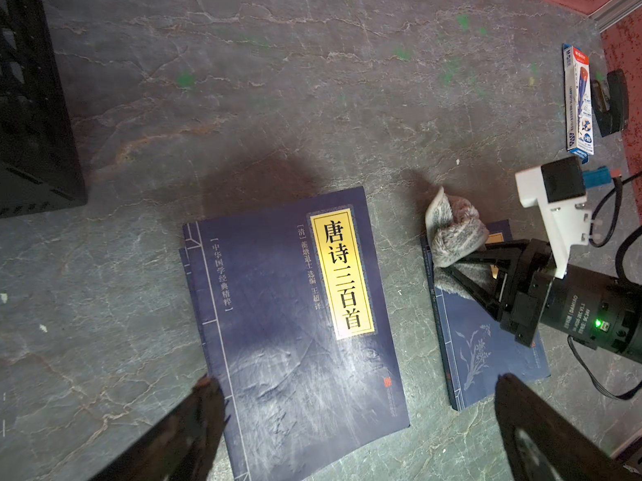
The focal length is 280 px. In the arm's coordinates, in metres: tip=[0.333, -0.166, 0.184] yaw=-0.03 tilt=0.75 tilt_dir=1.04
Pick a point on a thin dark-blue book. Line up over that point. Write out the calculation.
Thin dark-blue book: at (490, 351)
Going straight down, the gripper lands at: (293, 335)
Gap right in the picture ≈ 0.240 m
Gap up in the picture ≈ -0.040 m
Picture right, in the arm's axes = (cos(yaw), sin(yaw)) = (cos(-0.03), sin(-0.03)) = (1.000, -0.030)
Picture up, in the arm's axes = (-sin(yaw), cos(yaw)) = (0.030, 1.000)
Move = gap right · picture right + gap up · picture up = 0.240 · (1.000, -0.030) + (-0.040) · (0.030, 1.000) = (0.239, -0.047) m
Target = tip + move = (0.333, -0.166) + (0.239, -0.047) = (0.572, -0.213) m
Length of the move = √(0.239² + (-0.047)²) = 0.244 m
Lined up before the move (within 0.02 m)? 0.244 ≥ 0.02, so no
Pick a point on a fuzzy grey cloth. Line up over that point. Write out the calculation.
Fuzzy grey cloth: at (455, 236)
Going straight down, the gripper lands at: (293, 335)
Gap right in the picture ≈ 0.157 m
Gap up in the picture ≈ 0.079 m
Picture right, in the arm's axes = (cos(yaw), sin(yaw)) = (cos(-0.03), sin(-0.03)) = (1.000, -0.030)
Picture up, in the arm's axes = (-sin(yaw), cos(yaw)) = (0.030, 1.000)
Move = gap right · picture right + gap up · picture up = 0.157 · (1.000, -0.030) + 0.079 · (0.030, 1.000) = (0.159, 0.074) m
Target = tip + move = (0.333, -0.166) + (0.159, 0.074) = (0.492, -0.092) m
Length of the move = √(0.159² + 0.074²) = 0.175 m
Lined up before the move (within 0.02 m)? 0.175 ≥ 0.02, so no
